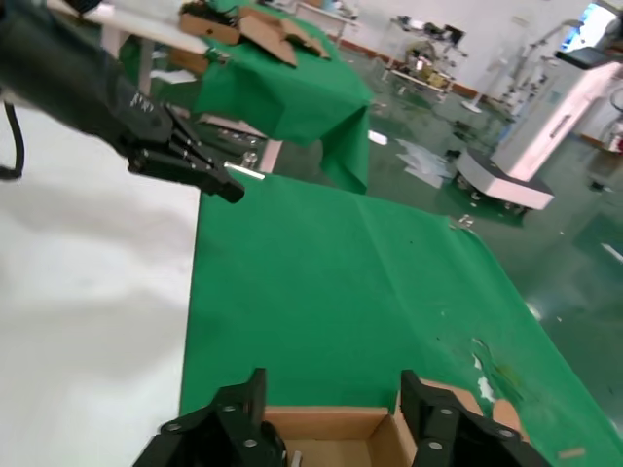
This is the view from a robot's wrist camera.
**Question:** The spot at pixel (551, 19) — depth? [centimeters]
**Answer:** 462.6

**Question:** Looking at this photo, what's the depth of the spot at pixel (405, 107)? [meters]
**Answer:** 4.275

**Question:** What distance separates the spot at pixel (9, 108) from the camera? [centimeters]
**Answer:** 33.2

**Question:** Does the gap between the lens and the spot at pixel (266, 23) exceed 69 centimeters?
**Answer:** Yes.

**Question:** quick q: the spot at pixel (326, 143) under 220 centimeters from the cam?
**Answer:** Yes.

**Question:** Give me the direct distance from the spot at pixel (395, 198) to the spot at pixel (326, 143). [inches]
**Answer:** 45.2

